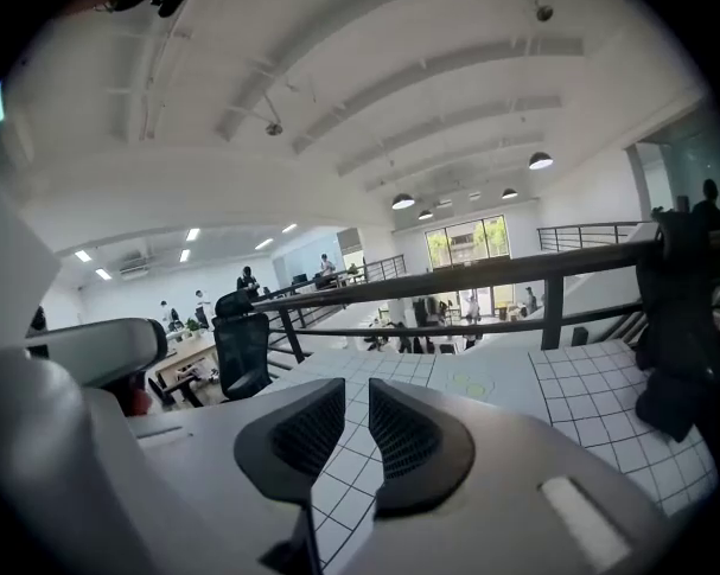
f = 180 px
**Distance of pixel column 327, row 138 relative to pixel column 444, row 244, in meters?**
4.80

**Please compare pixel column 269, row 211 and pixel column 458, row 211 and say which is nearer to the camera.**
pixel column 269, row 211

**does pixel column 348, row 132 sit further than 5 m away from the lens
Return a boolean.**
False

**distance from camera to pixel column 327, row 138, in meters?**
2.92

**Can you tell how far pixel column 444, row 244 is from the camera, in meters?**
5.79

